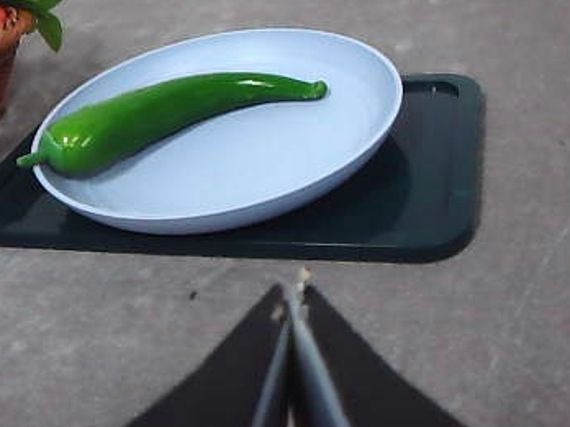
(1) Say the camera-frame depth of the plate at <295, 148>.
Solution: Somewhere near 15.5in.
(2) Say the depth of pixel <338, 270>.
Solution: Somewhere near 12.7in.
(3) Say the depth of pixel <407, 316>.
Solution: Somewhere near 11.6in.
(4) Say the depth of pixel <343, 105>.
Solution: Somewhere near 16.4in.
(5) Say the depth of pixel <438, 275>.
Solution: Somewhere near 12.2in.
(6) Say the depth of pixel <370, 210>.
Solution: Somewhere near 13.6in.
